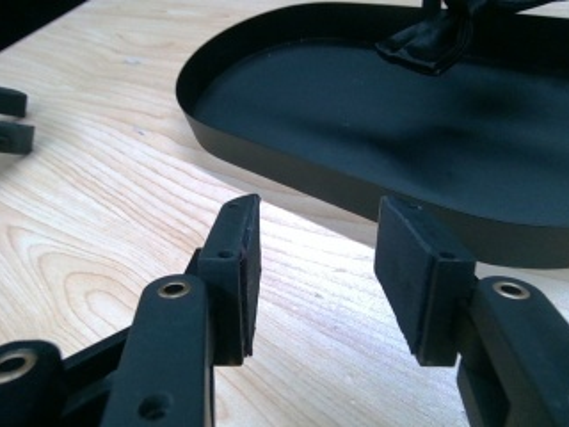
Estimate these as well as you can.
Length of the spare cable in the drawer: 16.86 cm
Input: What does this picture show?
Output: Two dark gripper fingers reach over a light wooden surface towards a dark, shallow tray with a rounded end, with parts of other black objects at the edges.
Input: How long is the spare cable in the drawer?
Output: The spare cable is 16.86 cm long.
Input: Give me the range from the camera to the point at (543,56). Report lengths in cm.
Output: 23
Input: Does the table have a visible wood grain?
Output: Yes, it does.
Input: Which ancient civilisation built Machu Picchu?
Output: Machu Picchu was built by the Inca in the fifteenth century.
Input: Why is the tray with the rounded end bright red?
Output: The tray isn't red; it is black or very dark.
Input: i need the depth for the point at (514,77)
Report lengths in cm.
Output: 24
Input: Estimate the real-world distance between the tray wall near (285,168) and the point at (324,198). Report lengths in cm.
Output: 3
Input: Can you tell how far the tray wall near (285,168) is from the camera, in cm?
Output: 21
